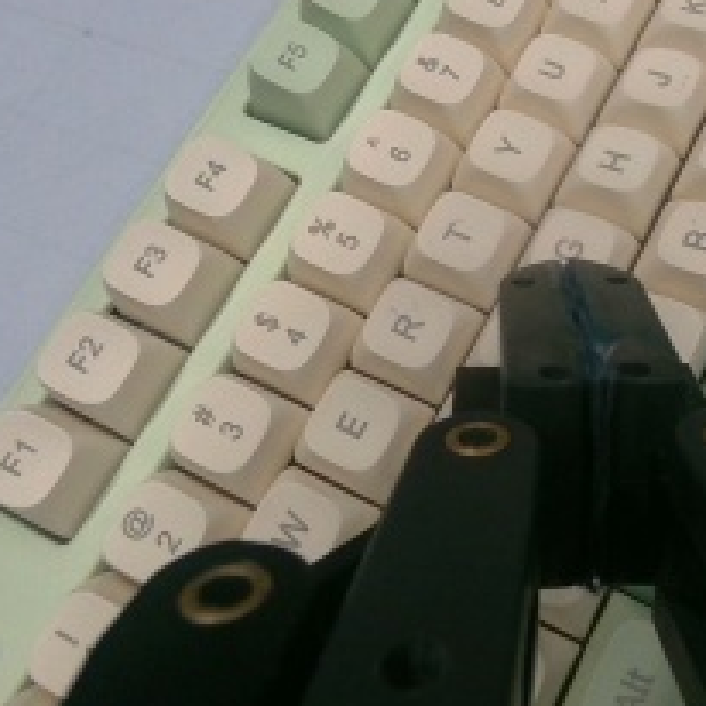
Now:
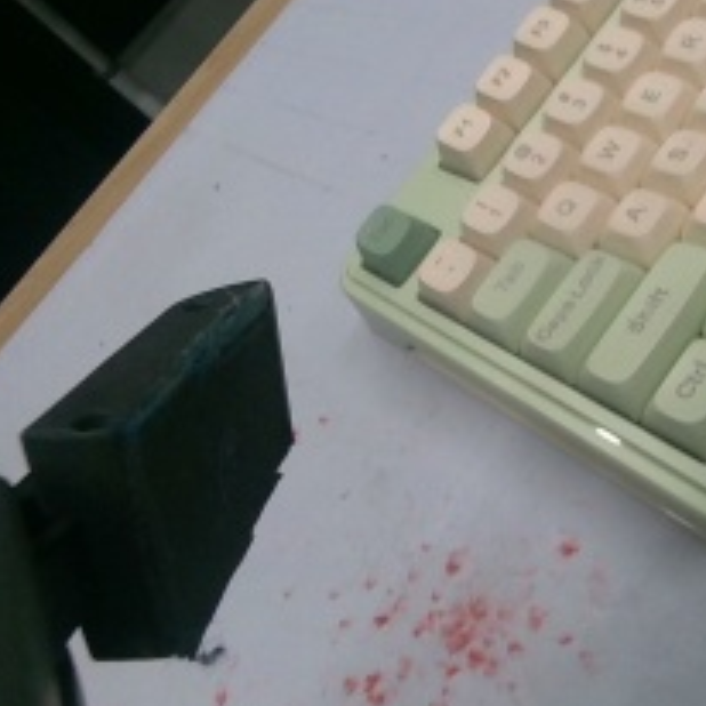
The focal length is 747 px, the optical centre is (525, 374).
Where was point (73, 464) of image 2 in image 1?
on the gripper
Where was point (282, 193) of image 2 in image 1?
out of view
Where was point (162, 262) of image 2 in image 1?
out of view
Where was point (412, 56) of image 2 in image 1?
out of view
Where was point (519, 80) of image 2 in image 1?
[119, 364]
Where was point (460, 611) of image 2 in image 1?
out of view
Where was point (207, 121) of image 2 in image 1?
out of view
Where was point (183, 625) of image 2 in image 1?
on the gripper
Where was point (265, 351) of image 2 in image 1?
on the gripper
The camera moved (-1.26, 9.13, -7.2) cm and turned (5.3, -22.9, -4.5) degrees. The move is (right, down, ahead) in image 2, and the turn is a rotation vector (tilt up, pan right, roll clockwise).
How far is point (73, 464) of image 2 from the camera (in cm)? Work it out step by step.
Same point in image 1: it moves with the camera, so can't triangulate
Estimated depth ~ 6.8 cm
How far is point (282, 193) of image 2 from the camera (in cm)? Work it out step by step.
Same point in image 1: out of view, so can't triangulate
Estimated depth ~ 32.0 cm
